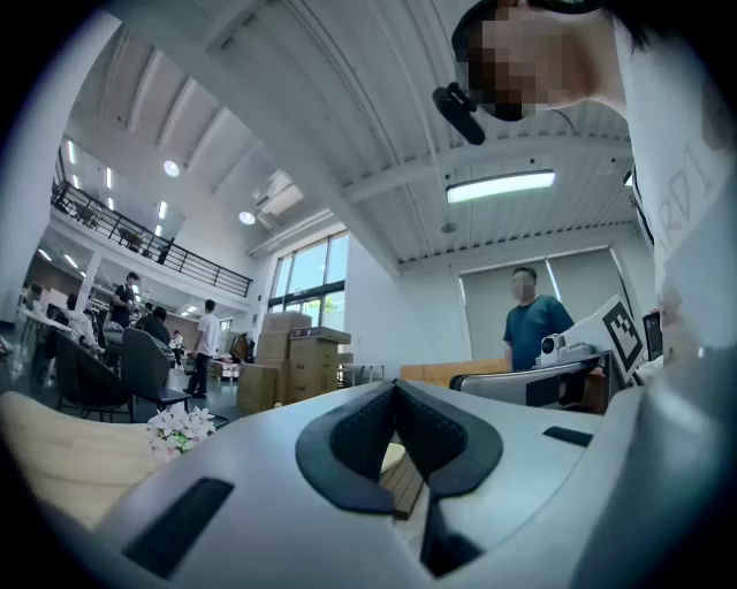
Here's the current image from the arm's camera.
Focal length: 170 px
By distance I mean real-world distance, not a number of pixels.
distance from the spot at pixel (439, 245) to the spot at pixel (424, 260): 0.45 metres
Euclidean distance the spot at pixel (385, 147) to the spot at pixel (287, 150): 0.91 metres
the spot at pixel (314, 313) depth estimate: 4.31 metres
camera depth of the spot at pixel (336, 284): 4.26 metres
